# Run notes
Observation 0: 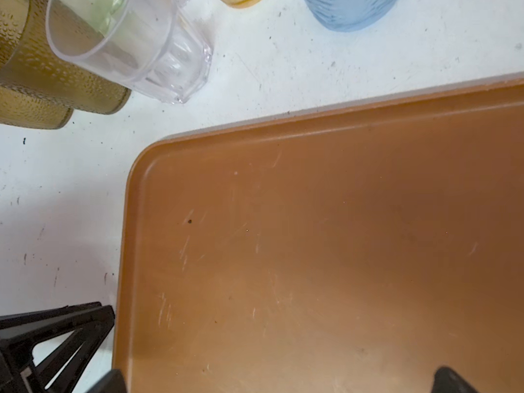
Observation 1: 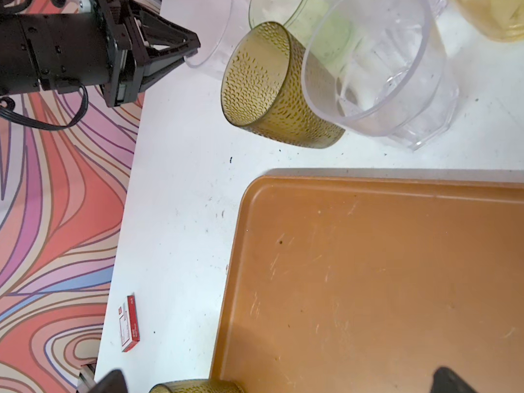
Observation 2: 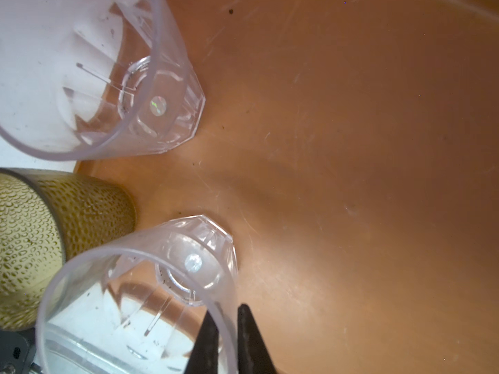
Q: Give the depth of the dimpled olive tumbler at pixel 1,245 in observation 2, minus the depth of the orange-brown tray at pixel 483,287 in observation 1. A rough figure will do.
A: -0.06 meters.
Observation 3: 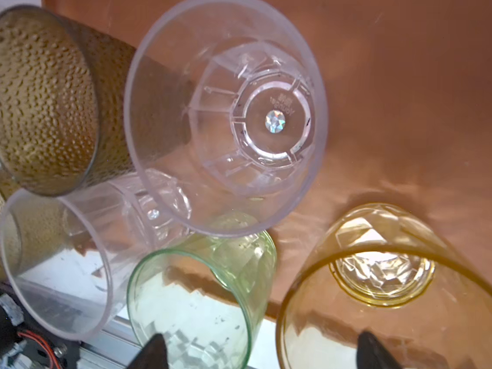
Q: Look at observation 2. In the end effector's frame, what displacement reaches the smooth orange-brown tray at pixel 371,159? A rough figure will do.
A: Right by 0.10 meters, then up by 0.03 meters, then forward by 0.08 meters.
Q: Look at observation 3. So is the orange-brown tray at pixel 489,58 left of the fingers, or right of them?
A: Right.
